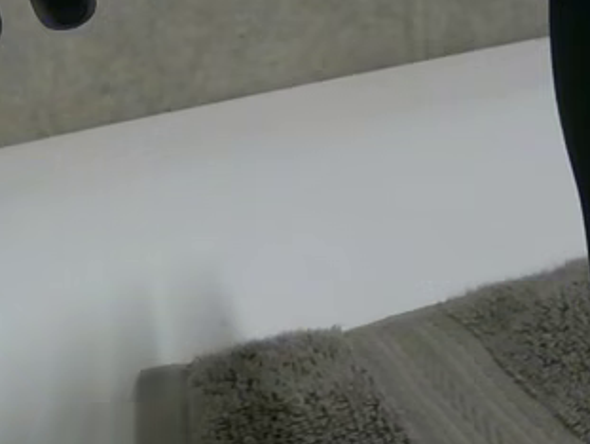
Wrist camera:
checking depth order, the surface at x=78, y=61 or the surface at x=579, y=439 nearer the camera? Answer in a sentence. Checking the surface at x=78, y=61 against the surface at x=579, y=439, the one with less depth is the surface at x=579, y=439.
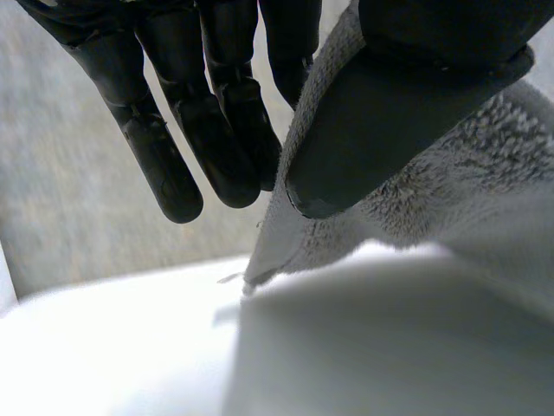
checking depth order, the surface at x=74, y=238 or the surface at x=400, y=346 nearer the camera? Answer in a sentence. Checking the surface at x=74, y=238 against the surface at x=400, y=346, the one with less depth is the surface at x=400, y=346.
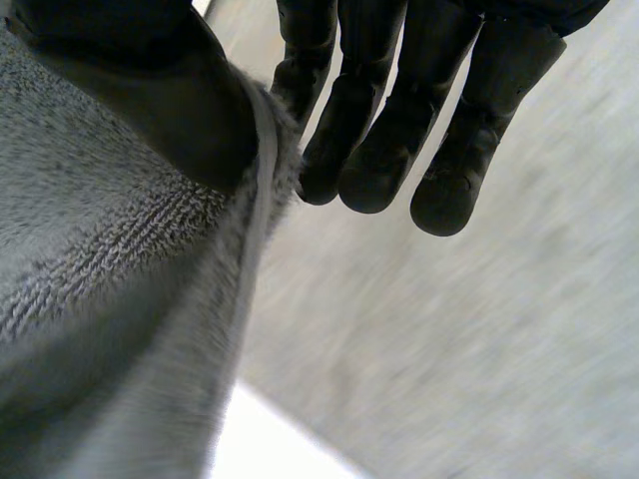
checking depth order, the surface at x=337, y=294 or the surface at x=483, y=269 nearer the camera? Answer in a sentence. Checking the surface at x=337, y=294 against the surface at x=483, y=269, the one with less depth is the surface at x=483, y=269.
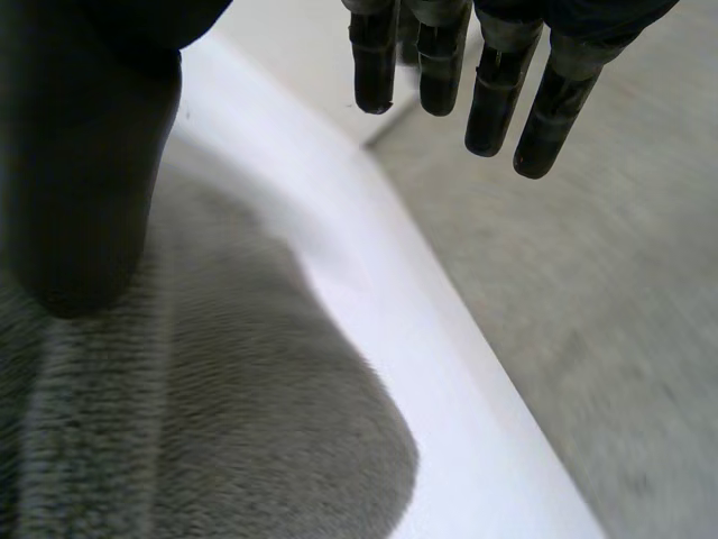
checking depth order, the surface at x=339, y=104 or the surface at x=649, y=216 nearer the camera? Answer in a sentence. Checking the surface at x=339, y=104 against the surface at x=649, y=216, the one with less depth is the surface at x=649, y=216.
